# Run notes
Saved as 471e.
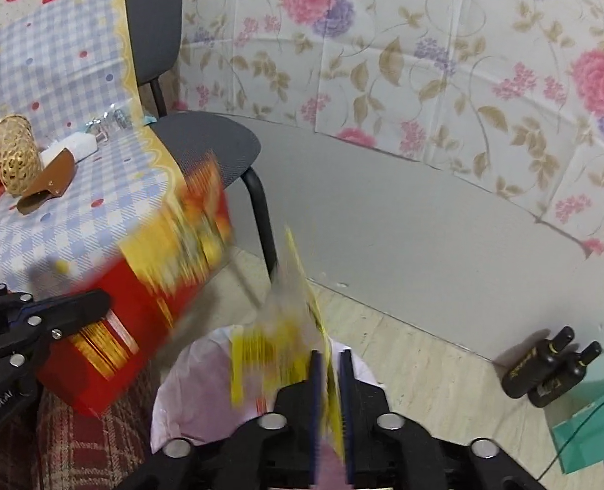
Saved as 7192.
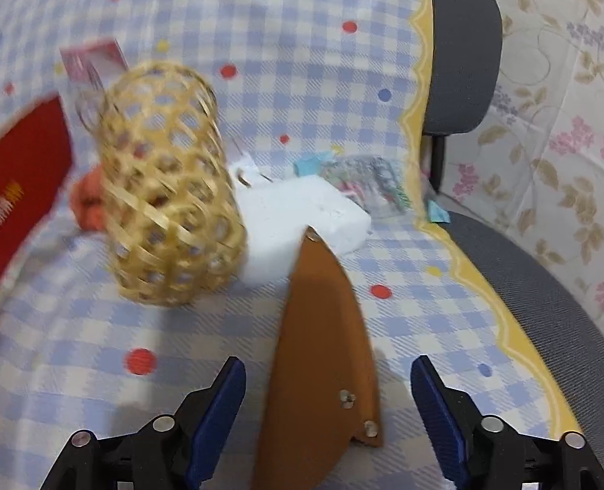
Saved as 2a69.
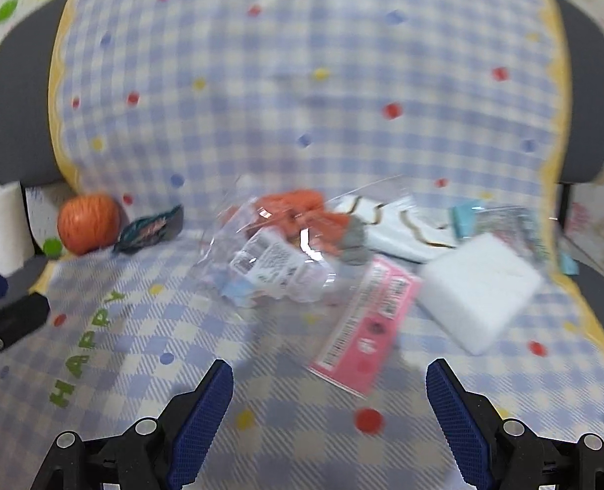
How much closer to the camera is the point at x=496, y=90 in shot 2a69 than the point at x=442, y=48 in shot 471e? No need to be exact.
5 inches
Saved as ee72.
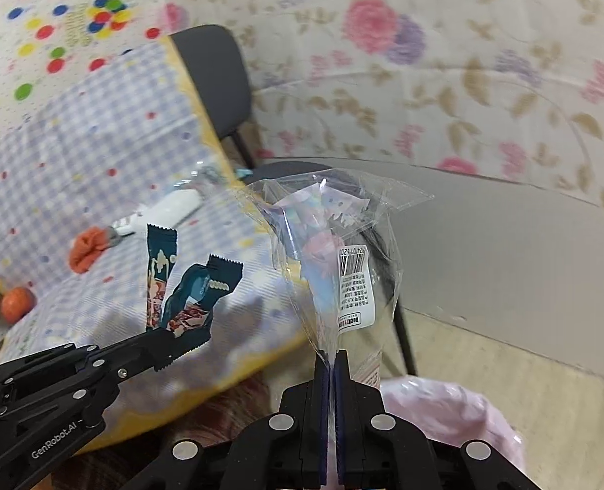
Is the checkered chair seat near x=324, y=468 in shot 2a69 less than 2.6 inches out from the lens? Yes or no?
no
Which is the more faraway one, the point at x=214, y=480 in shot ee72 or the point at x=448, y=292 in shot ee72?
the point at x=448, y=292 in shot ee72
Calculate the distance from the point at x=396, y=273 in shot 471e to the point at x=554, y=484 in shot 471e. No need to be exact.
~27 inches
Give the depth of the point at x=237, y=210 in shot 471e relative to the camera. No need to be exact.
~33 inches
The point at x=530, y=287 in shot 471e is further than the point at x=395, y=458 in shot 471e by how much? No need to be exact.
~17 inches
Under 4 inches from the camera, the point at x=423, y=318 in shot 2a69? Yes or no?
no
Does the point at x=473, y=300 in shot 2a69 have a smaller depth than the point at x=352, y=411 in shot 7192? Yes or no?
no
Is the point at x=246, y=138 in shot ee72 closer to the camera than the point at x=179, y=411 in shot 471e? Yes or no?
no
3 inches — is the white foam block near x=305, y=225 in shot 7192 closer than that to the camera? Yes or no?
no
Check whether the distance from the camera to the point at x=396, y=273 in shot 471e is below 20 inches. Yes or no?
no
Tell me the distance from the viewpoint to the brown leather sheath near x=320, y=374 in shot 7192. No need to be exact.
~5 inches
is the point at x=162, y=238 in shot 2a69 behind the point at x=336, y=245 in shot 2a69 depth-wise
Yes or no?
yes
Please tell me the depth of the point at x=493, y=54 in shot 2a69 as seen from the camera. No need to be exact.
~9 inches
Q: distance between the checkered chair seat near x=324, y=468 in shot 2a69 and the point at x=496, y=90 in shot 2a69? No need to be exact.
~13 inches
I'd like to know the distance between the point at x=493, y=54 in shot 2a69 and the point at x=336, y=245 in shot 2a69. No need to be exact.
~10 inches
